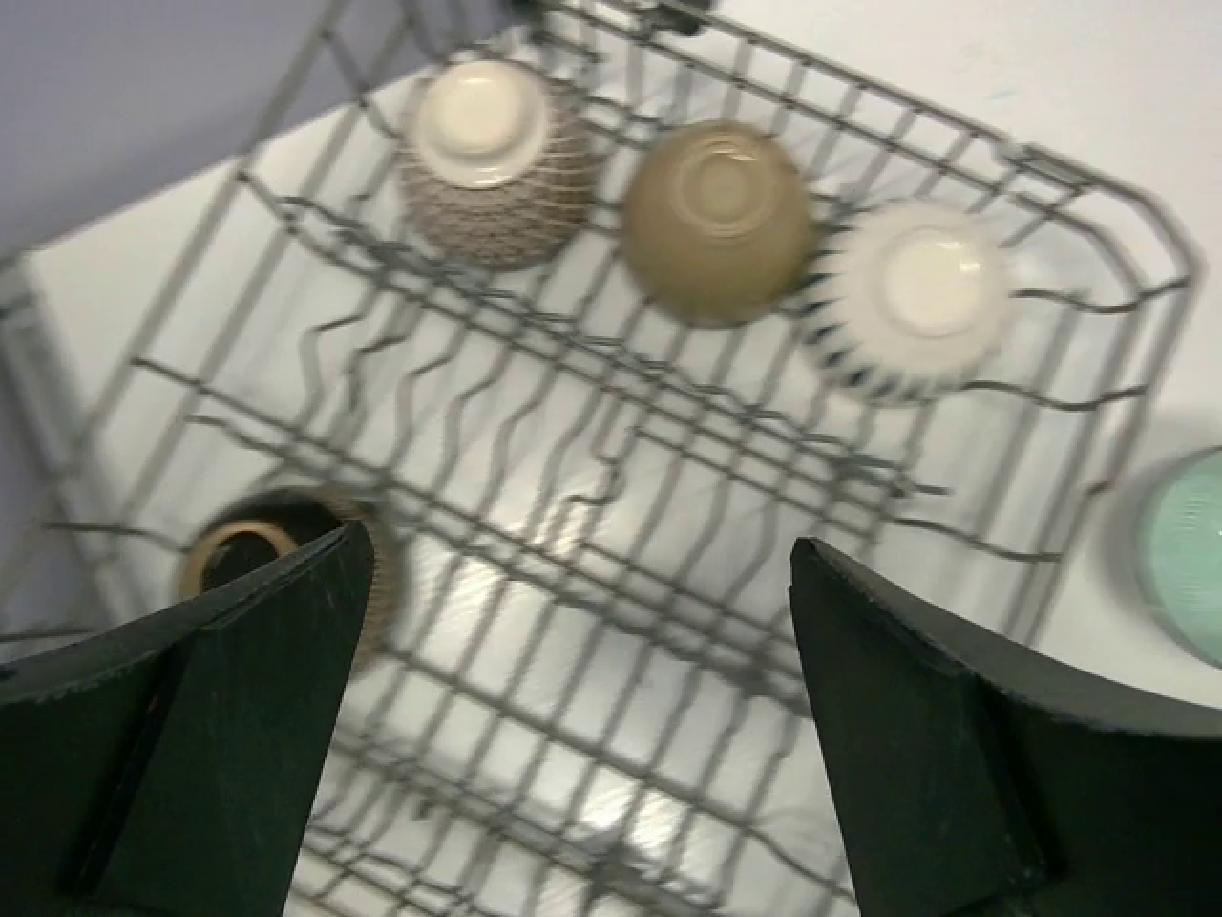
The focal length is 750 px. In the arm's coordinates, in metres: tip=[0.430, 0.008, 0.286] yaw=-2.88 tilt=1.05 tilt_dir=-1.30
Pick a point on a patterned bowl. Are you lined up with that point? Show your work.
Patterned bowl: at (499, 172)
Going straight down, the gripper lands at: (610, 577)
Gap right in the picture ≈ -0.058 m
Gap up in the picture ≈ 0.204 m
Picture right, in the arm's axes = (cos(yaw), sin(yaw)) = (cos(-2.88), sin(-2.88)) = (-0.966, -0.259)
Picture up, in the arm's axes = (-sin(yaw), cos(yaw)) = (0.259, -0.966)
Move = gap right × picture right + gap up × picture up = -0.058 × (-0.966, -0.259) + 0.204 × (0.259, -0.966) = (0.109, -0.182) m
Target = tip + move = (0.430, 0.008) + (0.109, -0.182) = (0.539, -0.174) m
Distance to move = √(0.109² + (-0.182)²) = 0.212 m
Lined up (within 0.02 m)? 0.212 ≥ 0.02, so no
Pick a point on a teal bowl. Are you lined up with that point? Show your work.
Teal bowl: at (1180, 520)
Going straight down, the gripper lands at: (610, 577)
Gap right in the picture ≈ 0.297 m
Gap up in the picture ≈ 0.031 m
Picture right, in the arm's axes = (cos(yaw), sin(yaw)) = (cos(-2.88), sin(-2.88)) = (-0.966, -0.259)
Picture up, in the arm's axes = (-sin(yaw), cos(yaw)) = (0.259, -0.966)
Move = gap right × picture right + gap up × picture up = 0.297 × (-0.966, -0.259) + 0.031 × (0.259, -0.966) = (-0.279, -0.107) m
Target = tip + move = (0.430, 0.008) + (-0.279, -0.107) = (0.151, -0.099) m
Distance to move = √((-0.279)² + (-0.107)²) = 0.299 m
Lined up (within 0.02 m)? 0.299 ≥ 0.02, so no
